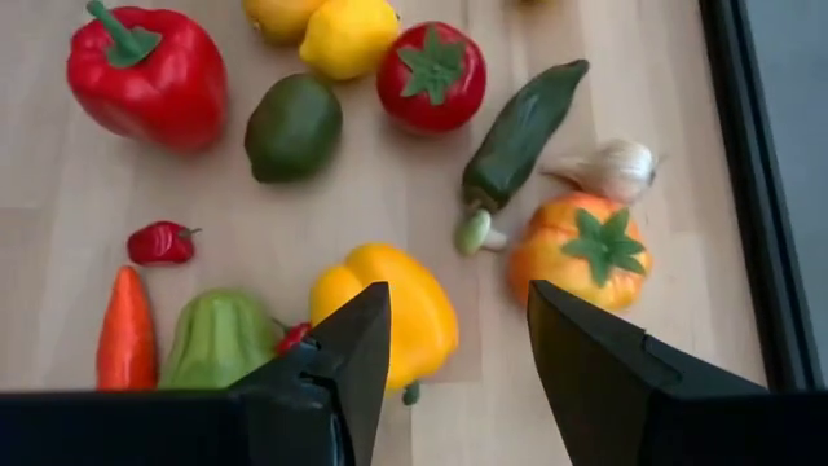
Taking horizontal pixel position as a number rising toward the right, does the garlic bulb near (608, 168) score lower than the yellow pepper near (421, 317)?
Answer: No.
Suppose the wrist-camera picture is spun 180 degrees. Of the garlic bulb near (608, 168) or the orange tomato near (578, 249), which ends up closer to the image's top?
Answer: The orange tomato.
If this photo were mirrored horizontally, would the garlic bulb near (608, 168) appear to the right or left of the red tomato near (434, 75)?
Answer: Left.
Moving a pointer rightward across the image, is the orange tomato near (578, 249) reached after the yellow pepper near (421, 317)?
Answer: Yes.
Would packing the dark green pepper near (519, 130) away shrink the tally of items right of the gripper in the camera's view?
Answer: Yes.
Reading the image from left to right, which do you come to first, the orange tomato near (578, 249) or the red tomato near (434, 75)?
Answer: The red tomato.
